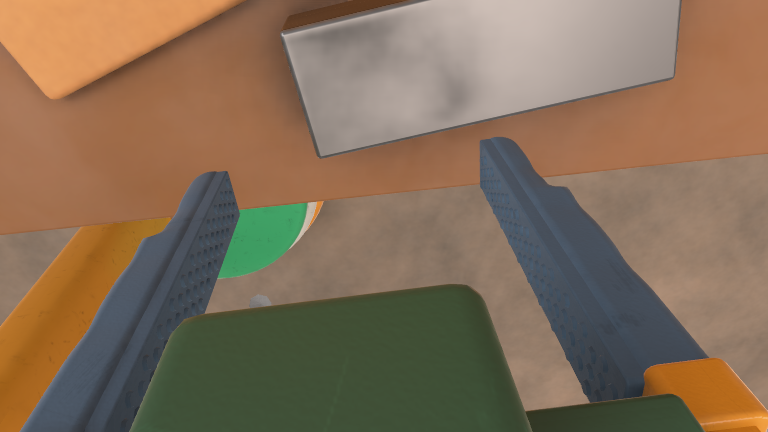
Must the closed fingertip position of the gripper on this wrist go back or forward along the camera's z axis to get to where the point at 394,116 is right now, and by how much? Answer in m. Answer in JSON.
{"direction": "forward", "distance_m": 0.025}

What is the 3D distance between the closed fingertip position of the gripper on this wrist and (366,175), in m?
0.071

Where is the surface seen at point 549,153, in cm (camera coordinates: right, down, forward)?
(7.7, -2.9, 23.9)

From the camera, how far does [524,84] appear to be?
0.190 metres

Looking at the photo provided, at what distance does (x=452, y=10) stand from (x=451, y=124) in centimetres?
4.1

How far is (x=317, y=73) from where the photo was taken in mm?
182

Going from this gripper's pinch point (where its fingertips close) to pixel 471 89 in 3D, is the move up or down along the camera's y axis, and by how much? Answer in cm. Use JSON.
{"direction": "up", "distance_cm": 3.4}

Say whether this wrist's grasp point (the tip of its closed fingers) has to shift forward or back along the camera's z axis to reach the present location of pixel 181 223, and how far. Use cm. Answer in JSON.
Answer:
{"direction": "back", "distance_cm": 3.4}

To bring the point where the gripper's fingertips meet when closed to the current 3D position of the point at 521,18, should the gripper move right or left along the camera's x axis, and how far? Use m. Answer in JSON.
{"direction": "right", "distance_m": 0.057}

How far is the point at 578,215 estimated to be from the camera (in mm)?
118

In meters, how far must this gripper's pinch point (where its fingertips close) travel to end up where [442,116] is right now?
0.048

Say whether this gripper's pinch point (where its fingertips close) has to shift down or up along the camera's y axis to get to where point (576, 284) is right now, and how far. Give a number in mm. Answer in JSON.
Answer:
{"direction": "down", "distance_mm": 26}

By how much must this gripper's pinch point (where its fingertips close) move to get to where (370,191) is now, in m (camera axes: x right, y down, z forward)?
(0.002, 0.001, 0.075)

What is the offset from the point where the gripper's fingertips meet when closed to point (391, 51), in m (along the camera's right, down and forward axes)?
(0.011, -0.045, 0.012)

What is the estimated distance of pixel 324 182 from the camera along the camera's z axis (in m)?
0.239

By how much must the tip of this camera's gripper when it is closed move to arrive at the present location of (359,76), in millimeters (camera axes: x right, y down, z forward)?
(0, -38, 16)

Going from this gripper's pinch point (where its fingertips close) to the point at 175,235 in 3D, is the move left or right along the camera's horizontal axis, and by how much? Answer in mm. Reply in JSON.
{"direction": "left", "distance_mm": 43}

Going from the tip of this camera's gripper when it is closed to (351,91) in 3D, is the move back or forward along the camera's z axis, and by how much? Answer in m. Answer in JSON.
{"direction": "forward", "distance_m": 0.019}

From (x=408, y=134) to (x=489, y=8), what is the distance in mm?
53

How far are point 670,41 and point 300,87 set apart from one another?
135mm
